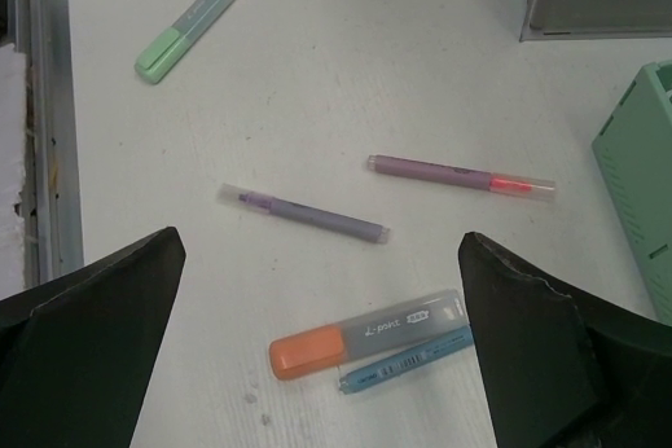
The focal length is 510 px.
If a line-scan sensor read this frame column by column starting from the right edge, which would it capture first, the green highlighter located at 188,26 or the blue pen located at 405,360?
the blue pen

If a banner gradually covered the image from the bottom up, which of the green highlighter located at 188,26 or the blue pen located at 405,360 would be hidden first?
the blue pen

If someone pokes the right side of the purple pen located at 303,212 from the camera's perspective, does it slide farther or closer with respect to the green highlighter located at 188,26?
closer

Suppose the wrist-camera picture is spun 180 degrees. Of the purple pen located at 303,212 or the blue pen located at 405,360, which ends up closer to the image's top?
the blue pen

Drawing a vertical divider line midway between the purple pen located at 303,212 and the blue pen located at 405,360, which side of it is the purple pen located at 303,212 on, left or right?
left

